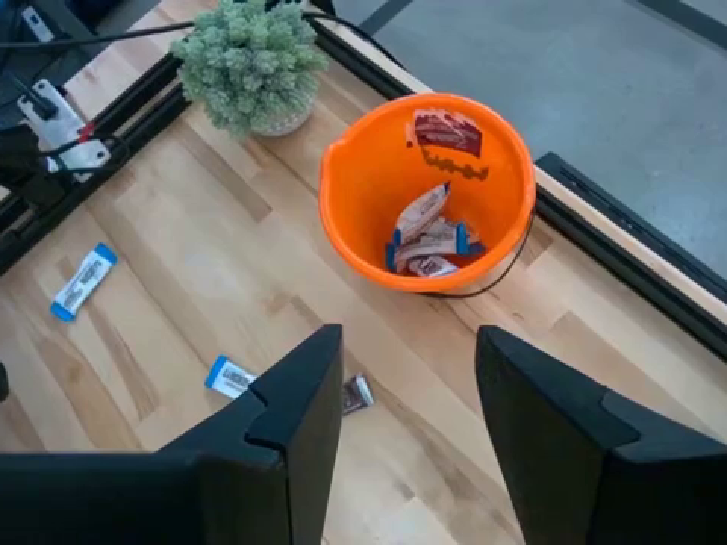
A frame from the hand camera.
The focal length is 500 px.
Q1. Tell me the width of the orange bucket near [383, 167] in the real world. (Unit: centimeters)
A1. 16.8

